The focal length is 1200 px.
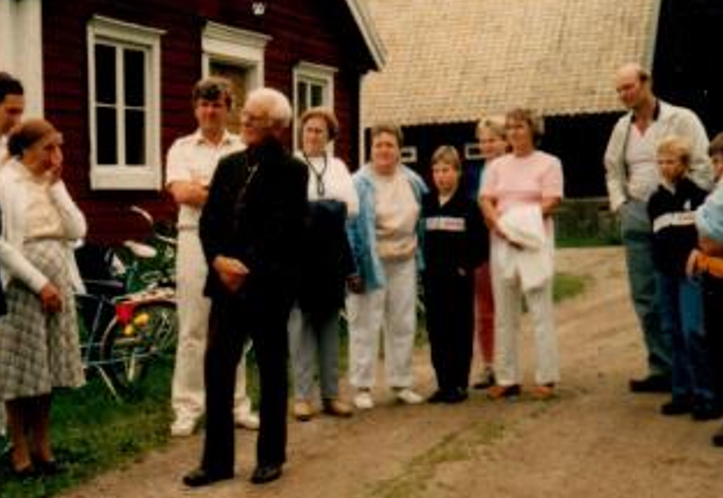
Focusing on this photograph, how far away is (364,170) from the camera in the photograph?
26.4 ft

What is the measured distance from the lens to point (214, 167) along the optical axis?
22.0 feet

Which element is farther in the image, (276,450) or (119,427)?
(119,427)

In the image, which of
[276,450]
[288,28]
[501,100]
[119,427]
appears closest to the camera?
[276,450]

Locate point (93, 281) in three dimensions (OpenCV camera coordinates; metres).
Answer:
(-1.98, 0.24, 8.78)

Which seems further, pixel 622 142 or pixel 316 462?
pixel 622 142

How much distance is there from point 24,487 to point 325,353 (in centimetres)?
224

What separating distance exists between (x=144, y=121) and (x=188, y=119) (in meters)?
0.77

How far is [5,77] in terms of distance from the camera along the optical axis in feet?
22.1

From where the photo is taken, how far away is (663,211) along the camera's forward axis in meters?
7.35

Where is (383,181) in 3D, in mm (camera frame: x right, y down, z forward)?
(146, -453, 8080)

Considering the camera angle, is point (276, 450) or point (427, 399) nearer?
point (276, 450)

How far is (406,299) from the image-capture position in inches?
316

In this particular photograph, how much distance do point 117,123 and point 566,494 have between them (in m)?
7.90

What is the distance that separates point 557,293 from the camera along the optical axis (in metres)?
15.2

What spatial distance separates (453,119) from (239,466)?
2539cm

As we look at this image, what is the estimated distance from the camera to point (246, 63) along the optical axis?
14700 millimetres

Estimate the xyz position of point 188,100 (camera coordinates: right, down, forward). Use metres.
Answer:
(-1.98, -1.70, 13.63)

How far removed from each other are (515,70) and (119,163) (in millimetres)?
20734

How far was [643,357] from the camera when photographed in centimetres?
961

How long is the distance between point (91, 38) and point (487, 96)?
20448mm

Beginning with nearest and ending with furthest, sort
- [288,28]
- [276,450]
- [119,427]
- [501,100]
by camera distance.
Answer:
[276,450] → [119,427] → [288,28] → [501,100]

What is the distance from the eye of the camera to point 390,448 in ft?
21.8
